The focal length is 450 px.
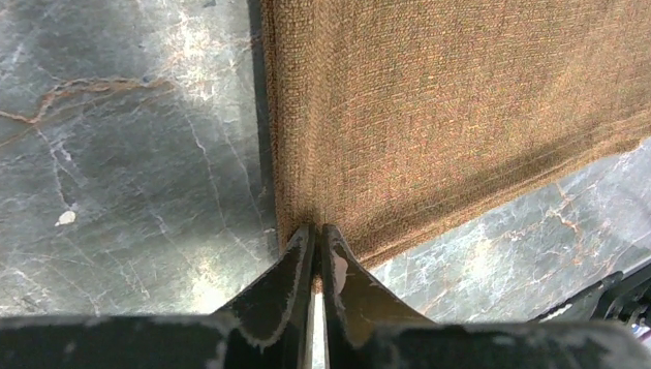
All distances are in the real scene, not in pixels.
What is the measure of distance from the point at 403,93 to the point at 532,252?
0.167m

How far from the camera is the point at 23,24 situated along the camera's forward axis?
3.38 inches

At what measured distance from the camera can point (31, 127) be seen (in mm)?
95

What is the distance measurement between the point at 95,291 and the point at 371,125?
0.095 m

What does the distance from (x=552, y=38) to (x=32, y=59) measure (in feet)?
0.568

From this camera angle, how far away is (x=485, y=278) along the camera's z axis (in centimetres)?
24.5

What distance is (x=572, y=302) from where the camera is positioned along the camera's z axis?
344mm

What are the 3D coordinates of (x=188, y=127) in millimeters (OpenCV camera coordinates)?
(-35, -15, 114)

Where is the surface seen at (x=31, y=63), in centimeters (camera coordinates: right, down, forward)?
(-6.0, -2.5, 9.0)

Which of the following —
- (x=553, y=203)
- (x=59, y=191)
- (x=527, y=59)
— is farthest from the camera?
(x=553, y=203)

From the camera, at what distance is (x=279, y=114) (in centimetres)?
12.3

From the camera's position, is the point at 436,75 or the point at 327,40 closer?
the point at 327,40

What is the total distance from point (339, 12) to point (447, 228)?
109 mm

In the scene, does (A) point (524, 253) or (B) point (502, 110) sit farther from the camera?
(A) point (524, 253)

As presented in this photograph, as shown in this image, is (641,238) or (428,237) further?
(641,238)

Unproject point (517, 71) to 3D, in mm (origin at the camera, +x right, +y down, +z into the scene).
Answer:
(74, -43, 172)

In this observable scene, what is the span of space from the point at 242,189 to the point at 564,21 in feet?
0.461

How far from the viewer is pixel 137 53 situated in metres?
0.100

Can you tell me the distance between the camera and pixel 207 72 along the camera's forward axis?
0.110 metres

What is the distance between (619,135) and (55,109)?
0.261 metres

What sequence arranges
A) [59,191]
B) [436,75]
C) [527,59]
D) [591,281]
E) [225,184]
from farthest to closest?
[591,281] > [527,59] > [436,75] > [225,184] > [59,191]

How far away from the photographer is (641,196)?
32.2cm

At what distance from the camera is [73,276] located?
4.56 inches
